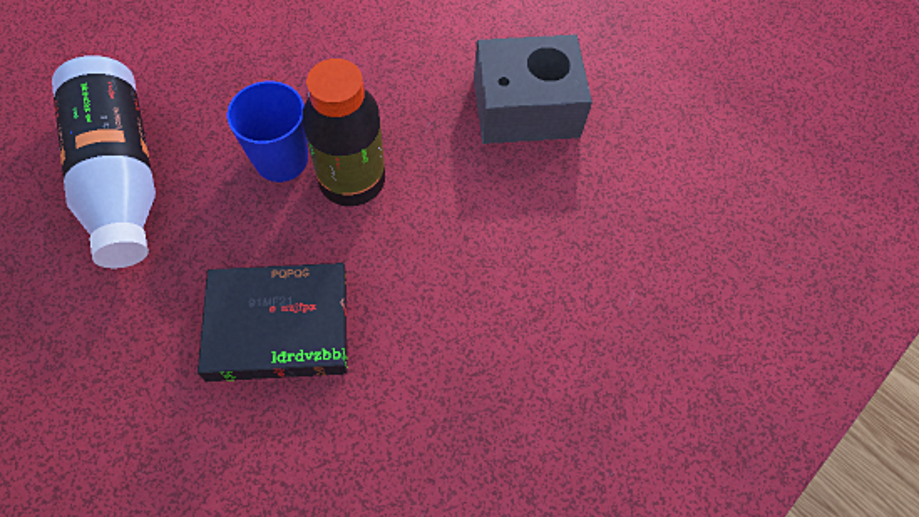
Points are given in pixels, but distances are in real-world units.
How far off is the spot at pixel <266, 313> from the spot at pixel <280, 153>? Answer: 9.8 centimetres
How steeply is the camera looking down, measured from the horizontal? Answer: 65°
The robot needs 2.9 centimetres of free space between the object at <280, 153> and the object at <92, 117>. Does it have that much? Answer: yes
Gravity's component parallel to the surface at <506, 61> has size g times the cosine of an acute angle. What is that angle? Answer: 90°
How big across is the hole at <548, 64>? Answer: 2.9 centimetres
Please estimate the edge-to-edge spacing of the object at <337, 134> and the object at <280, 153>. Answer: 0.4 centimetres
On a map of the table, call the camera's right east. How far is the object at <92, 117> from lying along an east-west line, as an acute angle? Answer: 70°
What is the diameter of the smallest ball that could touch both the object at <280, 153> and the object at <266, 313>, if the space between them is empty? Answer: 6.6 centimetres
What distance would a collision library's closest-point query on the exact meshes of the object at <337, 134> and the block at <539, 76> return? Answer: 6.9 centimetres
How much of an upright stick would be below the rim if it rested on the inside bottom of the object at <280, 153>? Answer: 4.7 centimetres
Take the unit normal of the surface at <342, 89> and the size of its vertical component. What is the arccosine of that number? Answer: 1°
